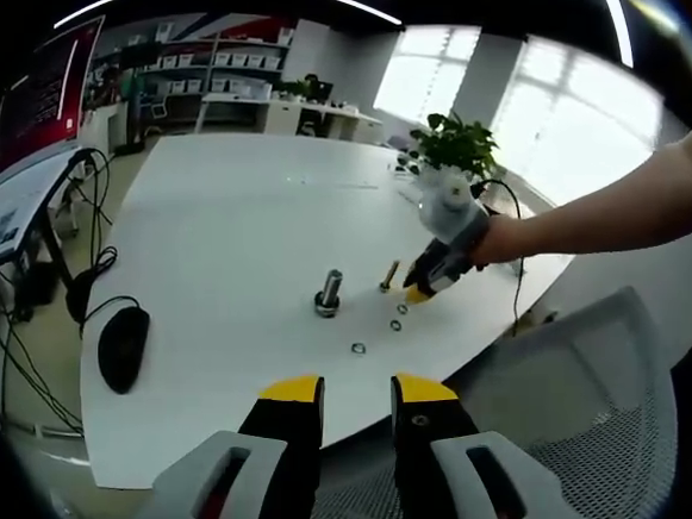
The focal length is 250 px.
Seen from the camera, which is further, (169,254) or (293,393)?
(169,254)

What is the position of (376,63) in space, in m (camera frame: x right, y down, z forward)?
(0.552, -3.759, 3.729)

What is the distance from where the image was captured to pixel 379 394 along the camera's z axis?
269 millimetres

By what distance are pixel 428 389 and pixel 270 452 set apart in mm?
67

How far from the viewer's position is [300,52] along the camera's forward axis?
3952 millimetres

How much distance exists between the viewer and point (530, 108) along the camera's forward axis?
6.188ft

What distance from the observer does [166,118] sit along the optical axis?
3.509 metres

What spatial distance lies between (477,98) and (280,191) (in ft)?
10.348

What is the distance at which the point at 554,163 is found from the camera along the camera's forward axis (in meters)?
1.870

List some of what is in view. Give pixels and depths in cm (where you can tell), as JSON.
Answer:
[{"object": "plant", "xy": [457, 149], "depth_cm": 92.7}, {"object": "stud", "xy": [330, 292], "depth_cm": 32.4}, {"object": "mouse", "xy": [122, 349]}]

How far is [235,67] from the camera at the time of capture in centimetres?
365.9

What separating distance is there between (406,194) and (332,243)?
0.456 meters

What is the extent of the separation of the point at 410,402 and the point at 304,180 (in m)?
0.689

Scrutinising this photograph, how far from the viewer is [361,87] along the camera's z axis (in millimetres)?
4150

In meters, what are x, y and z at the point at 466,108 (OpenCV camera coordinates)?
(1.527, -1.960, 2.557)

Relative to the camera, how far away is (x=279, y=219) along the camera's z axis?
502 mm

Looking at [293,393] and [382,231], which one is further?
[382,231]

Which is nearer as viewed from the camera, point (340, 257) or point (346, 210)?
point (340, 257)
